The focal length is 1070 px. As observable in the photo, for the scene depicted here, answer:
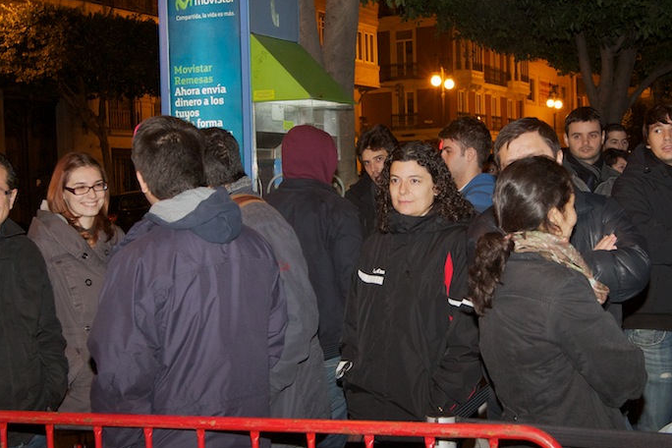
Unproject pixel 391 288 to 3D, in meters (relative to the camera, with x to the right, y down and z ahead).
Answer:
(0.22, 0.26, 4.29)

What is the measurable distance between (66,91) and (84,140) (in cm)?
476

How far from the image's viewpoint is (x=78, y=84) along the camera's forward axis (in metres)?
31.1

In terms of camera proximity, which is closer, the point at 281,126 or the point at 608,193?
the point at 608,193

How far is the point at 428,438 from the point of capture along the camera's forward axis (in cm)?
309

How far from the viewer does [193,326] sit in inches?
139

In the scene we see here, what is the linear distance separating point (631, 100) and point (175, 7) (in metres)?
17.7

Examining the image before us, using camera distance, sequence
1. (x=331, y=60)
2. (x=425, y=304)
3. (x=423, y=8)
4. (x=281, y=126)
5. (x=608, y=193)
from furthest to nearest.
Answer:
(x=423, y=8)
(x=331, y=60)
(x=281, y=126)
(x=608, y=193)
(x=425, y=304)

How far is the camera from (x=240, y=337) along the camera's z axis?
3646mm

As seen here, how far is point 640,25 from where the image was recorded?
52.7 feet

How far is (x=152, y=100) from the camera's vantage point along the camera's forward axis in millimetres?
38540

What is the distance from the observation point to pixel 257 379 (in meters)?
3.72

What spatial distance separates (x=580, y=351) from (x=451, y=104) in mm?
61152

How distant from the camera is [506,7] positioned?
60.8ft

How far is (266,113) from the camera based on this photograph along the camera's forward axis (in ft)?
26.4

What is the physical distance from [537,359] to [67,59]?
27.9 meters

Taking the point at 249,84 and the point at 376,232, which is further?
the point at 249,84

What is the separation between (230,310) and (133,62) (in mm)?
28567

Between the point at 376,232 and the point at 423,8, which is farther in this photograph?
the point at 423,8

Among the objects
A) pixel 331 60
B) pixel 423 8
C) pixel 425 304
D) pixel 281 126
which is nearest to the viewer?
pixel 425 304

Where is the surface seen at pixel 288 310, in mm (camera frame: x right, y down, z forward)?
(-184, 339, 4176)

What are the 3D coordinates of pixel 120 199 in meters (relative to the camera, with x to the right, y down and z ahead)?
(-5.18, -0.57, 26.23)

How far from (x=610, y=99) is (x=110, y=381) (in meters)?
20.3
